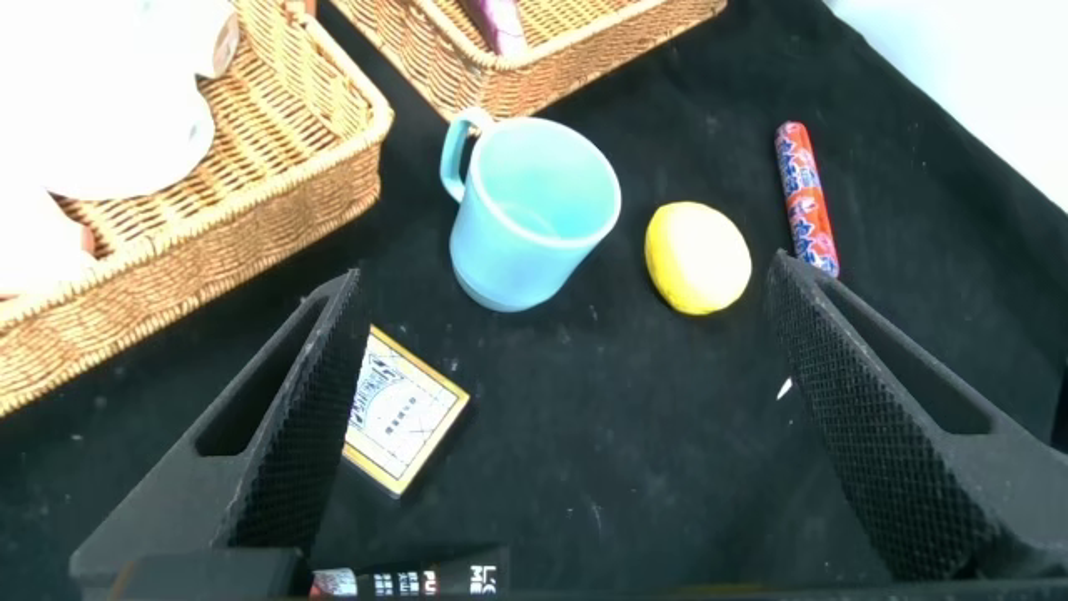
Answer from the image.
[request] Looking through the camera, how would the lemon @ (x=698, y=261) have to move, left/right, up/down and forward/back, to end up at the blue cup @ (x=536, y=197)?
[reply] left: 10.4 centimeters, up: 3.7 centimeters, back: 1.9 centimeters
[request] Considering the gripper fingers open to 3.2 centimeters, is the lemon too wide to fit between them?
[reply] yep
